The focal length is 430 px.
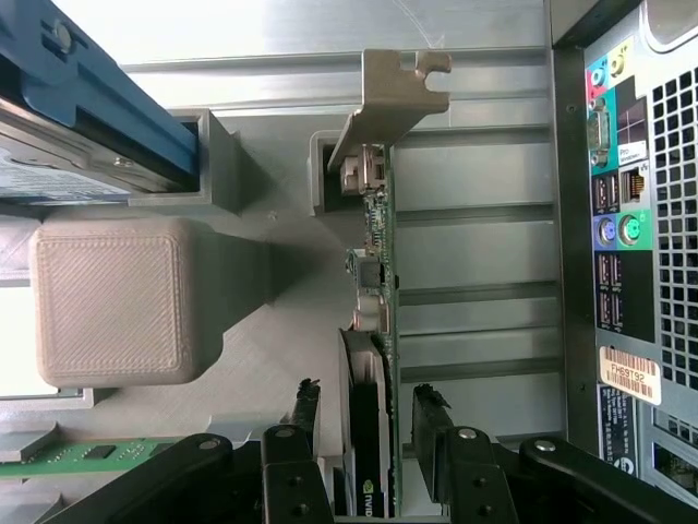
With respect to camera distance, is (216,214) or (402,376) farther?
(402,376)

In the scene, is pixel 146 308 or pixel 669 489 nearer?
pixel 146 308

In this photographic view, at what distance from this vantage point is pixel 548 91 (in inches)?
8.31

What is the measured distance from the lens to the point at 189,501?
0.276 ft

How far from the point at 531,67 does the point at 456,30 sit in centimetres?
4.2

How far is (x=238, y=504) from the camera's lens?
0.093 metres

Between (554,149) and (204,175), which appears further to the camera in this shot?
(554,149)

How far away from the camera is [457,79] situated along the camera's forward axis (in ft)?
0.708

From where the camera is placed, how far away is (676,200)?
0.152 m

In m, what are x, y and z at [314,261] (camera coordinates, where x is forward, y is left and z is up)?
(0.212, 0.016, 0.003)

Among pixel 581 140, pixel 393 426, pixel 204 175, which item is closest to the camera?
pixel 393 426

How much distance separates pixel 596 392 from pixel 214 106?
0.767 feet

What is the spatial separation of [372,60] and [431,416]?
0.095 m

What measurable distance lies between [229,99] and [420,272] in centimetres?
12.9

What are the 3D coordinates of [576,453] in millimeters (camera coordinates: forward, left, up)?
(94, -50, -41)

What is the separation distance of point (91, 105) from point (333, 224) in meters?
0.127

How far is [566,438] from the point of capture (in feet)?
0.692

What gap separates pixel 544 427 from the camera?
0.220m

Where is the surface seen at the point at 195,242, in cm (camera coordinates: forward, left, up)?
(7.2, 2.6, 0.4)

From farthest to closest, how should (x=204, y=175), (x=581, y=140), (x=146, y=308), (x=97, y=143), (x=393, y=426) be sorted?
(x=581, y=140)
(x=204, y=175)
(x=393, y=426)
(x=97, y=143)
(x=146, y=308)

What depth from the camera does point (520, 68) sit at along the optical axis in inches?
8.47

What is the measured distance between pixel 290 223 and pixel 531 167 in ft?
0.410

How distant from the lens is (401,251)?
0.220 meters
